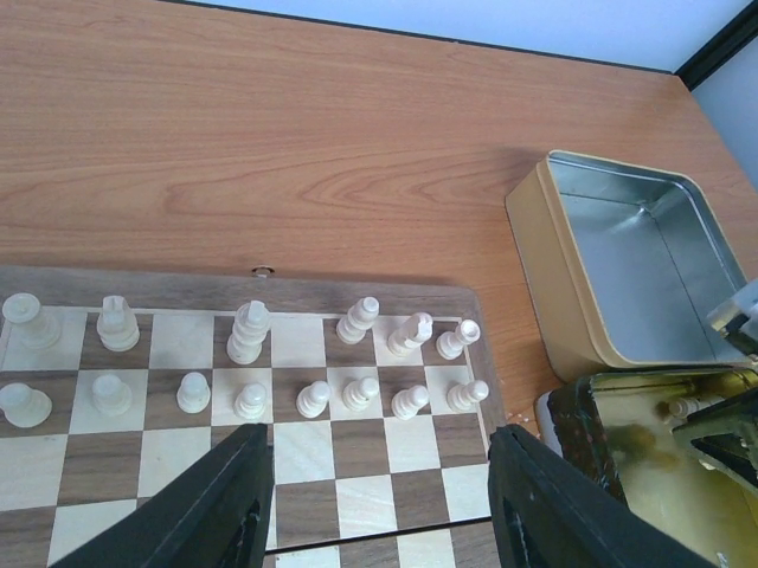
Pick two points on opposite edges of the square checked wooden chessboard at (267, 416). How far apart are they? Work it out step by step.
True span ≈ 24.0 cm
Opposite edges: (50, 416), (501, 416)
Span in the image = 501 - 50 = 451 px
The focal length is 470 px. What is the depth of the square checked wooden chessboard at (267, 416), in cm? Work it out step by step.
Distance = focal length · true span / span in the image = 470 · 24.0 / 451 = 25.0 cm
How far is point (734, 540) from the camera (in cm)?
33.1
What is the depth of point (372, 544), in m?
0.23
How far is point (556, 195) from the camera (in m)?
0.35
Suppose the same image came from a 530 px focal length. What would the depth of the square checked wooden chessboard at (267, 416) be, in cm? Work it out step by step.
Distance = focal length · true span / span in the image = 530 · 24.0 / 451 = 28.2 cm
